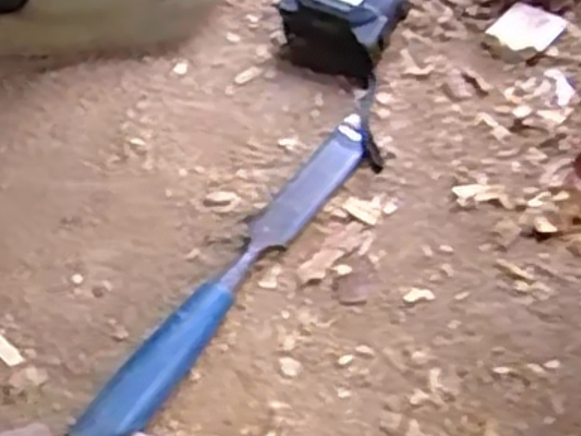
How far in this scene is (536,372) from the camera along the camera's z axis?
47.0 cm

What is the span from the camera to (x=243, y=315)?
0.513 metres

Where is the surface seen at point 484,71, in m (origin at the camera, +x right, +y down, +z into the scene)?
(0.116, -0.088, 0.587)

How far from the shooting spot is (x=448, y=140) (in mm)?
559

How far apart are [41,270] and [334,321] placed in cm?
15.8

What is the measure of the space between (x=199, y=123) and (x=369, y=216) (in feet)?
0.396

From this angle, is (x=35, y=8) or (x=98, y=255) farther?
(x=35, y=8)

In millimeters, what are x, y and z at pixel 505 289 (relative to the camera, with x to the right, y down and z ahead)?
(109, 37, 499)

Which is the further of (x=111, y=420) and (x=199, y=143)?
(x=199, y=143)

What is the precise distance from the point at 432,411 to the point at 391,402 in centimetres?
2.0

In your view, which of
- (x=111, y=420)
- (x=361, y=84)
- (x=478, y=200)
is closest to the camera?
(x=111, y=420)

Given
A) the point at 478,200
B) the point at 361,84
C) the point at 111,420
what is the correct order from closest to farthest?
the point at 111,420 → the point at 478,200 → the point at 361,84

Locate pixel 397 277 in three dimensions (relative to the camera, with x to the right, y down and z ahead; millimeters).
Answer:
(55, 31, 513)

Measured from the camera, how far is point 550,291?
1.623ft

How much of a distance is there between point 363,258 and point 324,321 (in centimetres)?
4.0

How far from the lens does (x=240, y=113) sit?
23.13 inches

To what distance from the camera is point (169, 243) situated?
0.541 m

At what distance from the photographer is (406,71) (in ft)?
1.949

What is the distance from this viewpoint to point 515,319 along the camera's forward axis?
488 mm

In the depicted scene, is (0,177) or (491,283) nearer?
(491,283)

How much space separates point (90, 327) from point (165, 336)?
55 millimetres

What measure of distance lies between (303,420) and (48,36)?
29.7 cm

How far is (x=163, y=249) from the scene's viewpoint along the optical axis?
0.540 metres
